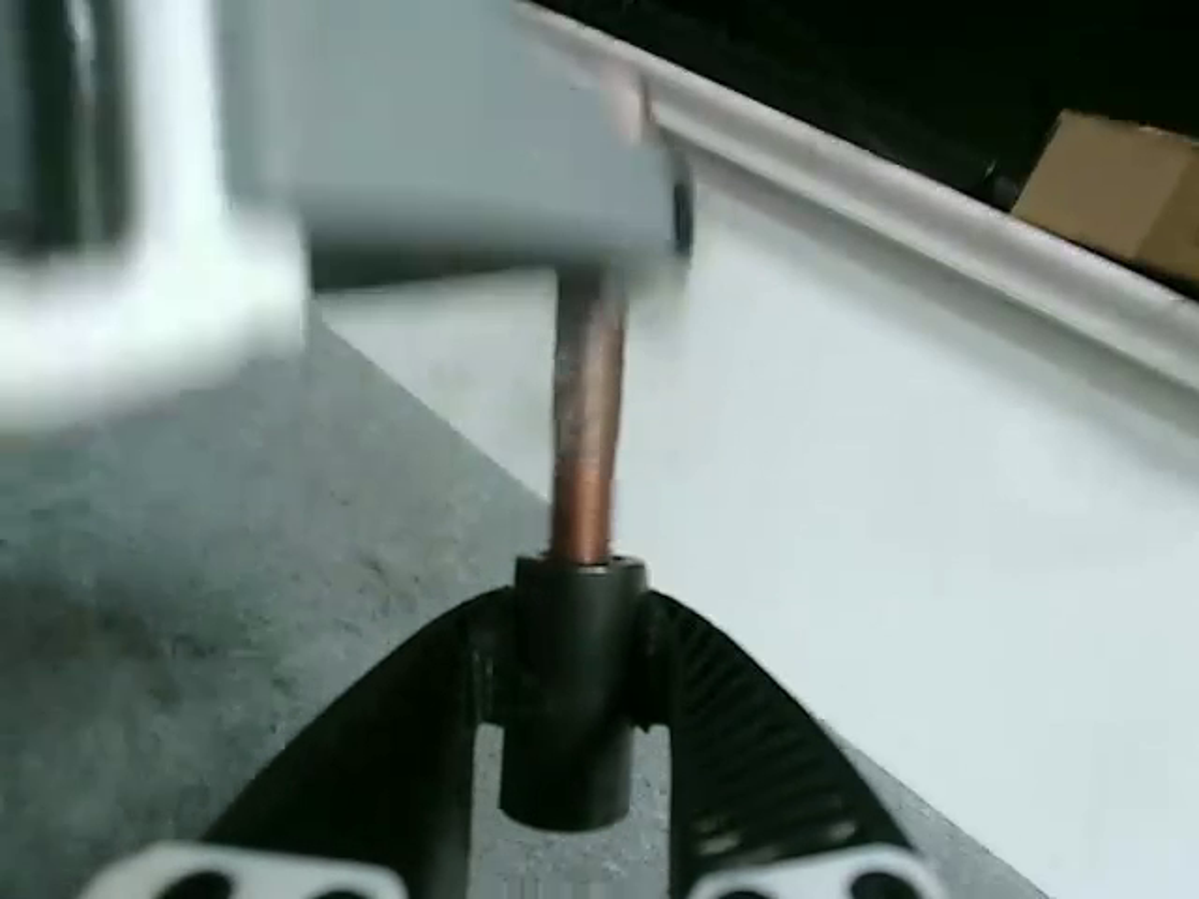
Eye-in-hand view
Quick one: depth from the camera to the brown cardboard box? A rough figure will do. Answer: I'd say 36 cm.
